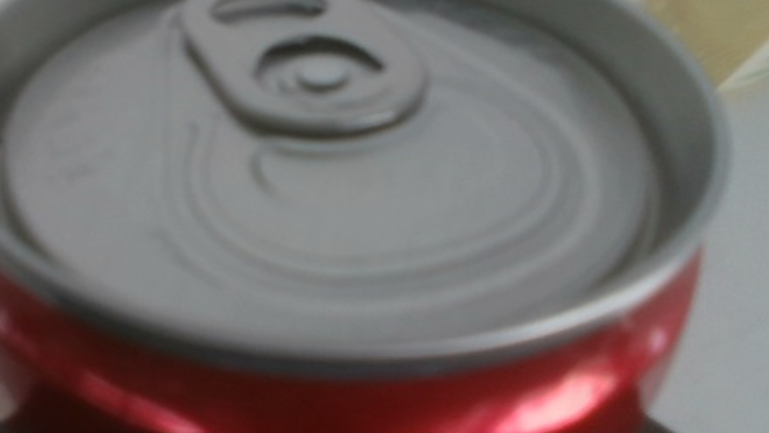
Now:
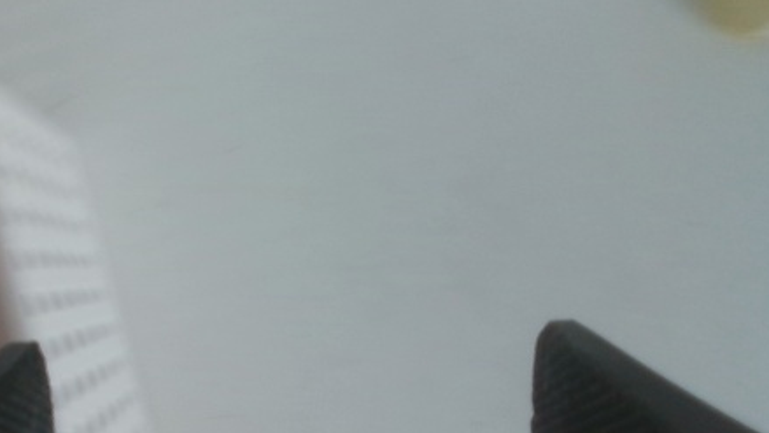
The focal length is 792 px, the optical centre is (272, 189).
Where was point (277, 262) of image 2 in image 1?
hidden
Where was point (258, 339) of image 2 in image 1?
hidden
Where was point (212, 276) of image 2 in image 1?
hidden
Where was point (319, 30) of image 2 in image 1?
hidden
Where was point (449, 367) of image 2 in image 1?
out of view
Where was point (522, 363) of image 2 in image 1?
hidden
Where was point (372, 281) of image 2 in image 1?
hidden
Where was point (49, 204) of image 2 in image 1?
hidden
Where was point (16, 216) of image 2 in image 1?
hidden
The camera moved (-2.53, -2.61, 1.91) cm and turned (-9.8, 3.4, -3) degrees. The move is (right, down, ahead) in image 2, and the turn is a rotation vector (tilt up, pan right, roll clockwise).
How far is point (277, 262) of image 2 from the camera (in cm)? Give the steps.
In image 1: hidden, so can't triangulate
Depth by eye ≈ 35.6 cm
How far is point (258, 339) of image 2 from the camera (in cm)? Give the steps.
In image 1: hidden, so can't triangulate
Depth by eye ≈ 35.2 cm
